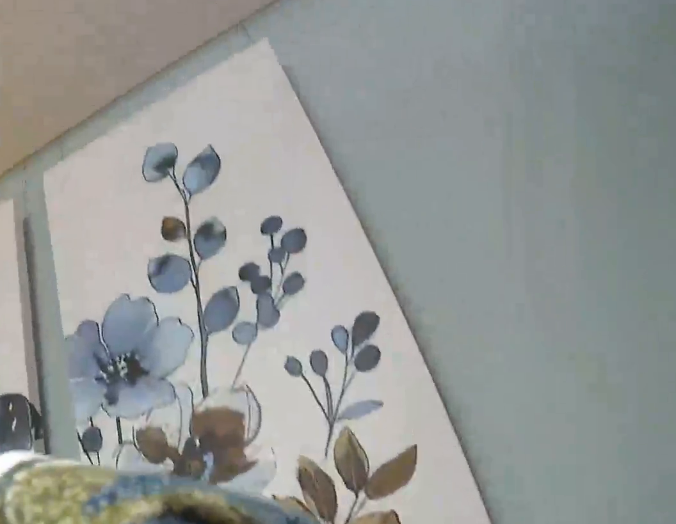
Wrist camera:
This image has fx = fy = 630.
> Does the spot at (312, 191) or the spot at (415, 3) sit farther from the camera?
spot at (415, 3)
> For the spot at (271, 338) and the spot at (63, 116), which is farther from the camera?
spot at (63, 116)
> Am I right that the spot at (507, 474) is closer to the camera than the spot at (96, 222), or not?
yes
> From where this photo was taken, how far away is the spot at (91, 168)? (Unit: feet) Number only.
4.6
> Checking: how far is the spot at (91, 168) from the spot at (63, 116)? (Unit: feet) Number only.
0.9
